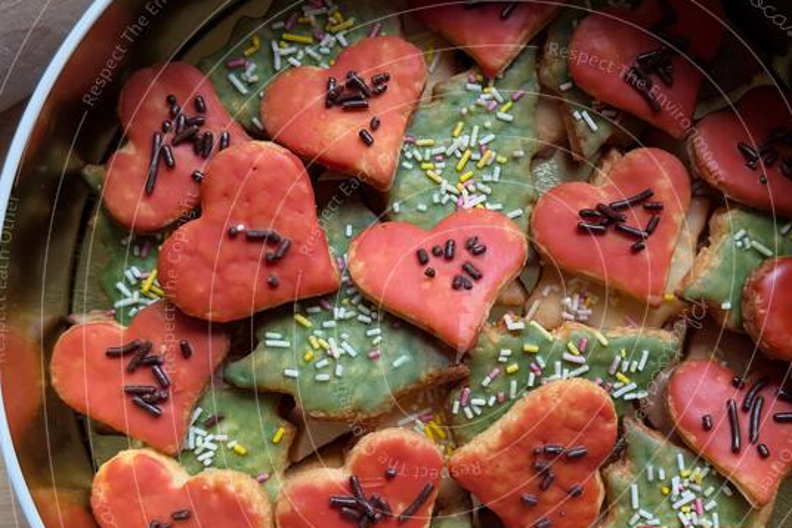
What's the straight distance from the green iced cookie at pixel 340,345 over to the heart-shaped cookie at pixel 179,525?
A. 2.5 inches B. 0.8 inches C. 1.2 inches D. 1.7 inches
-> A
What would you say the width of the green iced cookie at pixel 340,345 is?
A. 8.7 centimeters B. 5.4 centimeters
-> B
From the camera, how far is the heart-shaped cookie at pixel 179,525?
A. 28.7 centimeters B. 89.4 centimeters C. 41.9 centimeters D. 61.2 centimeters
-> C
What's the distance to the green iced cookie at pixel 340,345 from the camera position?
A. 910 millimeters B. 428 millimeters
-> B
